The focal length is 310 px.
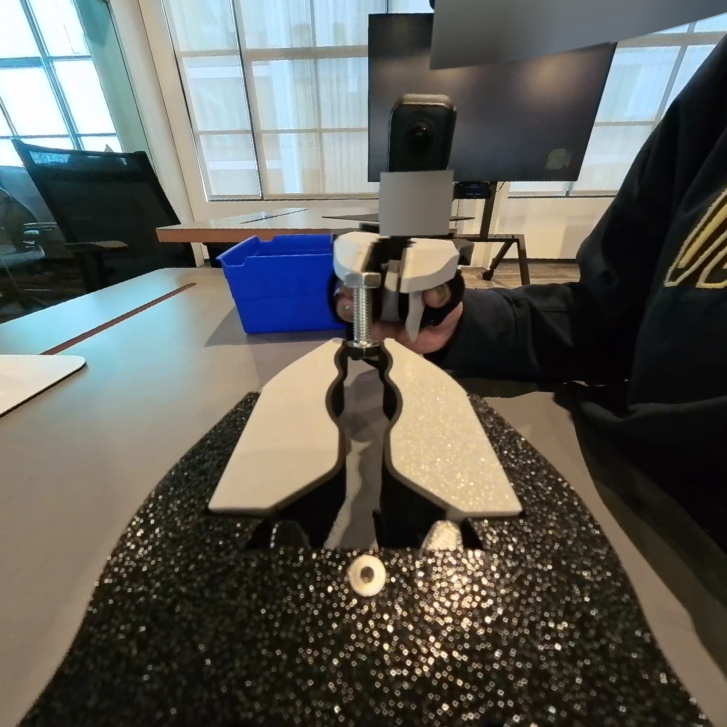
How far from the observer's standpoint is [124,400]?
28.8 centimetres

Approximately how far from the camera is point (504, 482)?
6.9 cm

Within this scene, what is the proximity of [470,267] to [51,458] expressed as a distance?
4.18 metres

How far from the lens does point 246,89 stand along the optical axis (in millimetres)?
3391

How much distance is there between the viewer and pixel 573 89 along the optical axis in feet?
7.25

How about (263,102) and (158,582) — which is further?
(263,102)

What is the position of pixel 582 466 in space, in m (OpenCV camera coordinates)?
(0.154, 0.072, 0.214)

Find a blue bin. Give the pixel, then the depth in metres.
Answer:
[275, 291], 0.388 metres

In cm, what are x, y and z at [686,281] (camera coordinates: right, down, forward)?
(19.8, -5.0, 18.7)

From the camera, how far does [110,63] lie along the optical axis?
308.8 centimetres

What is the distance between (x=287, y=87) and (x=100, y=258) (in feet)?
11.69

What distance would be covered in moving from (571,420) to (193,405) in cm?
33.3

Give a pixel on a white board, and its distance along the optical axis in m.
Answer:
(31, 377), 0.319 m

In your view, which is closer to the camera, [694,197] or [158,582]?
[158,582]

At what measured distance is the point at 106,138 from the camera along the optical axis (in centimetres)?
347.0

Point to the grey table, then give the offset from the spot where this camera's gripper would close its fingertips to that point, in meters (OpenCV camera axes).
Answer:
(118, 413), offset (-0.218, 0.053, 0.127)

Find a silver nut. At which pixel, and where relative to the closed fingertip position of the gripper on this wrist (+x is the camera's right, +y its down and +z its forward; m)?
(362,348), offset (-0.001, 0.003, -0.021)

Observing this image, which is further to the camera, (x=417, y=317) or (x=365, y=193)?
(x=365, y=193)

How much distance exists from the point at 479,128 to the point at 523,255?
105.5 centimetres

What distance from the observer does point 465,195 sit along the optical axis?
8.251 feet

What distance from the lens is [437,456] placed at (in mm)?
75
